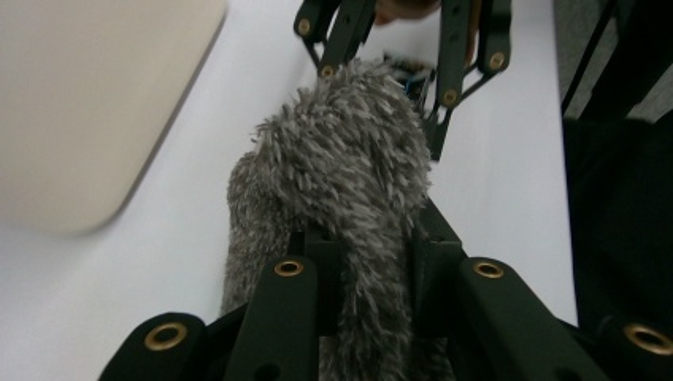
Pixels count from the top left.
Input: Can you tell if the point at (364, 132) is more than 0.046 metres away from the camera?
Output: Yes.
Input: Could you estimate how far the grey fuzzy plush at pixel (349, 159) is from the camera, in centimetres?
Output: It's about 9 centimetres away.
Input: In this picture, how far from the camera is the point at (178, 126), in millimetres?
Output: Approximately 271 millimetres.
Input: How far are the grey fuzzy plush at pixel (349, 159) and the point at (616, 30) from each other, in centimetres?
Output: About 143 centimetres apart.
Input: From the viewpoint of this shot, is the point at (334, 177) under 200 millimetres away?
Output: Yes.
